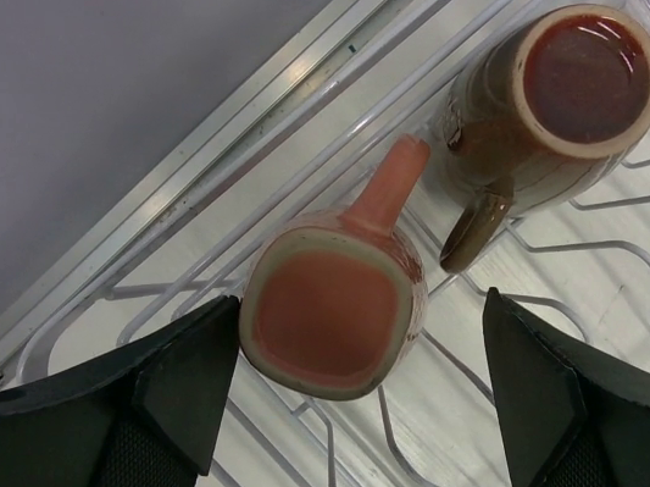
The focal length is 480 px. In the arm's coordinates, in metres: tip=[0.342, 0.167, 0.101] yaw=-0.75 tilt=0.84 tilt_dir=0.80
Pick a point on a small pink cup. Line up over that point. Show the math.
Small pink cup: at (334, 293)
Going straight down, the gripper lands at: (358, 332)
Gap right in the image ≈ -0.005 m
Gap up in the image ≈ 0.014 m
Image right, in the arm's axes = (cos(yaw), sin(yaw)) = (cos(-0.75), sin(-0.75)) = (0.732, -0.682)
Image up, in the arm's axes = (-sin(yaw), cos(yaw)) = (0.682, 0.732)
Move = gap right * image right + gap up * image up = -0.005 * (0.732, -0.682) + 0.014 * (0.682, 0.732) = (0.006, 0.014) m
Target = tip + move = (0.342, 0.167) + (0.006, 0.014) = (0.348, 0.181) m
Length of the move = sqrt(0.006^2 + 0.014^2) = 0.015 m
Lined up to begin with (within 0.02 m)? 0.015 < 0.02, so yes
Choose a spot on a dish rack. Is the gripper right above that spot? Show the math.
Dish rack: at (646, 267)
Going straight down, the gripper lands at: (358, 332)
Gap right in the image ≈ 0.146 m
Gap up in the image ≈ 0.019 m
Image right, in the arm's axes = (cos(yaw), sin(yaw)) = (cos(-0.75), sin(-0.75)) = (0.732, -0.682)
Image up, in the arm's axes = (-sin(yaw), cos(yaw)) = (0.682, 0.732)
Move = gap right * image right + gap up * image up = 0.146 * (0.732, -0.682) + 0.019 * (0.682, 0.732) = (0.120, -0.086) m
Target = tip + move = (0.342, 0.167) + (0.120, -0.086) = (0.462, 0.081) m
Length of the move = sqrt(0.120^2 + (-0.086)^2) = 0.148 m
Lined up (within 0.02 m)? 0.148 >= 0.02, so no
